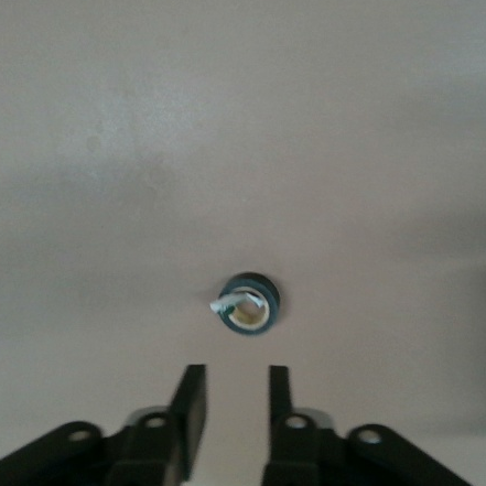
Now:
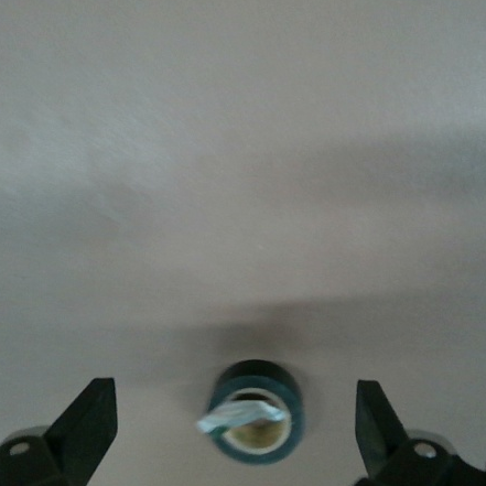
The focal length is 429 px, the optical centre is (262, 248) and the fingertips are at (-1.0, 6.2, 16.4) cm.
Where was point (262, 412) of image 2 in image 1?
[251, 301]
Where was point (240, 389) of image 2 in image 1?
[238, 287]
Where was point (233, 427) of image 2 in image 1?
[233, 311]
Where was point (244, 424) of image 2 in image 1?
[240, 308]
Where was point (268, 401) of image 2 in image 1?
[255, 295]
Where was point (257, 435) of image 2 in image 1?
[248, 316]
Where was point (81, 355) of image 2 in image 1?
[142, 274]
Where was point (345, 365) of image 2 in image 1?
[304, 273]
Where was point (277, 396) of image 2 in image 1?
[260, 293]
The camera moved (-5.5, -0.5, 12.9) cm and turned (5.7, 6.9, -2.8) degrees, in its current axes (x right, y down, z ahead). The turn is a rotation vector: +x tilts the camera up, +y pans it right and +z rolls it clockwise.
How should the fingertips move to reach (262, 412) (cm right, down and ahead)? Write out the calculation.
Same point in image 1: (251, 301)
Lens distortion: small
Without the rotation = (251, 301) rotated by (-5.7, -6.9, 2.8) degrees = (194, 344)
Disparity in x = 194 - 262 = -68 px
Pixels from centre = 194 - 262 = -68 px
Depth = (focal length * move right - pixels from centre * move ahead) / disparity = (429 * (-5.5) - (-68) * 12.9) / (-68) = (-2359.5 - (-877.2)) / (-68) = -1482.3 / (-68) = 21.8 cm
Right of the camera = (x - centre x) * depth / focal length = (262 - 262) * 21.8 / 429 = 0.0 cm
Down from the camera = (y - centre y) * depth / focal length = (412 - 248) * 21.8 / 429 = 8.3 cm
From the fingertips = (right, down, depth) - fingertips = (0.0, 8.3, 21.8) - (-1.0, 6.2, 16.4) = (1.0, 2.1, 5.4) cm
If I closed now, would that point be between the fingertips? no
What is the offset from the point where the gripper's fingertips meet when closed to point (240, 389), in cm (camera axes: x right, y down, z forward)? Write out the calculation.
Same point in image 1: (238, 287)
Lens distortion: small
Without the rotation = (238, 287) rotated by (-5.7, -6.9, 2.8) degrees = (182, 329)
Disparity in y = 329 - 389 = -60 px
Pixels from centre = 329 - 248 = 81 px
Depth = (focal length * move down - pixels from centre * move ahead) / disparity = (429 * (-0.5) - 81 * 12.9) / (-60) = (-214.5 - 1044.9) / (-60) = -1259.4 / (-60) = 21.0 cm
Right of the camera = (x - centre x) * depth / focal length = (240 - 262) * 21.0 / 429 = -1.1 cm
Down from the camera = (y - centre y) * depth / focal length = (389 - 248) * 21.0 / 429 = 6.9 cm
From the fingertips = (right, down, depth) - fingertips = (-1.1, 6.9, 21.0) - (-1.0, 6.2, 16.4) = (-0.1, 0.7, 4.6) cm
If I closed now, would that point be between the fingertips? no
